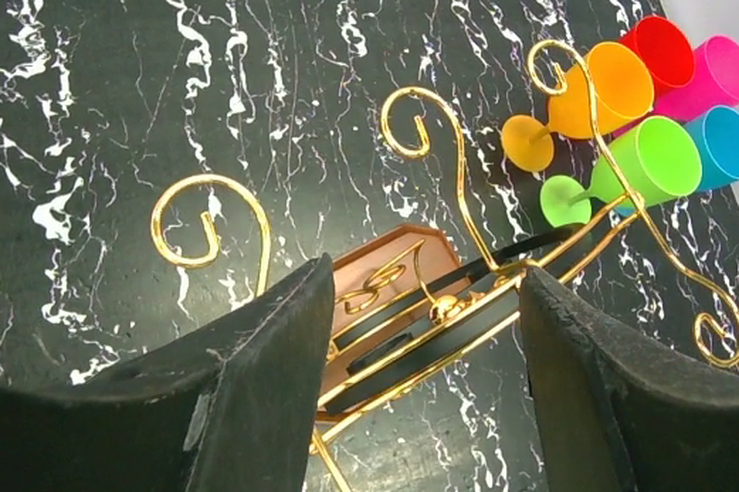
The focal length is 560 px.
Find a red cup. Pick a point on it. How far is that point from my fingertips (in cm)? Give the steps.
Where the fingertips would meet: pixel (424, 275), depth ≈ 14.9 cm
Red cup: pixel (660, 44), depth ≈ 60.9 cm
Forward = object depth - fingertip depth = 60.9 - 14.9 = 46.0 cm
Right of the fingertips ≈ 25.5 cm
Down from the fingertips ≈ -19.6 cm
Straight-line distance = sqrt(forward^2 + right^2 + down^2) = sqrt(46.0^2 + 25.5^2 + (-19.6)^2) = 56.1 cm
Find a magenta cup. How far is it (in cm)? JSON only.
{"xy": [726, 80], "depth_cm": 63.6}
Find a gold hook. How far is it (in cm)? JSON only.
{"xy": [386, 112], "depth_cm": 60.3}
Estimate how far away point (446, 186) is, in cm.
61.8
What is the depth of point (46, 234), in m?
0.449
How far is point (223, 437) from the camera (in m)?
0.073
